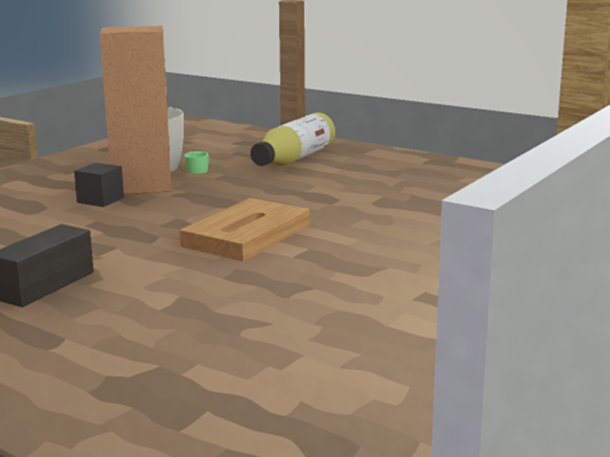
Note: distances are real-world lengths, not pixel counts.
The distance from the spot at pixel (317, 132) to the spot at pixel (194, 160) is 17.9 cm.
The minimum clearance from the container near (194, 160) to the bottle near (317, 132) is 5.7 cm.
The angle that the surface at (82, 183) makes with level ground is 90°.
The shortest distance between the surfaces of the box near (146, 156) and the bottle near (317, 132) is 10.4 cm.
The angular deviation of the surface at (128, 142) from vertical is 0°.
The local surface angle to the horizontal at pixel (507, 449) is 90°.
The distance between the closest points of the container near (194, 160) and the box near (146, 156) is 3.6 cm.
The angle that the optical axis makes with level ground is 20°.
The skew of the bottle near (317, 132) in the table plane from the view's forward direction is 31°.
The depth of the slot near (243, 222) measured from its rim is 0.8 cm.
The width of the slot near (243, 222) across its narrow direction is 1.5 cm.
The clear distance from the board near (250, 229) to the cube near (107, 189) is 15.9 cm.
